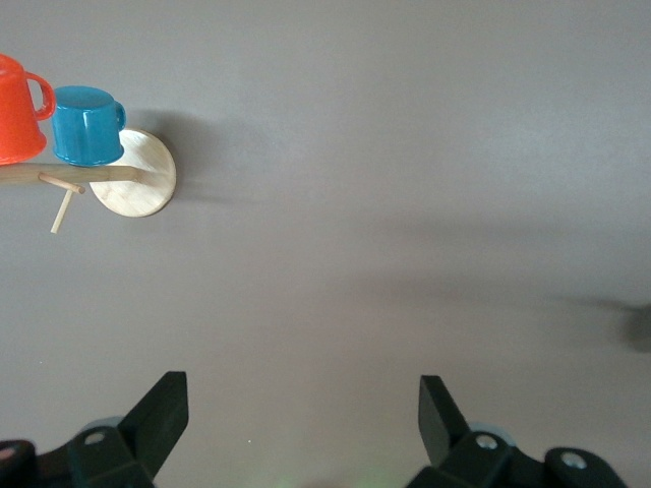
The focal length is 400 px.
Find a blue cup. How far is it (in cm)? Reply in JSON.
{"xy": [89, 119], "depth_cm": 43.3}
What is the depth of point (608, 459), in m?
0.677
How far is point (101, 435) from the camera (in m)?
0.107
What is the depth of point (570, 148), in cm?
58.1
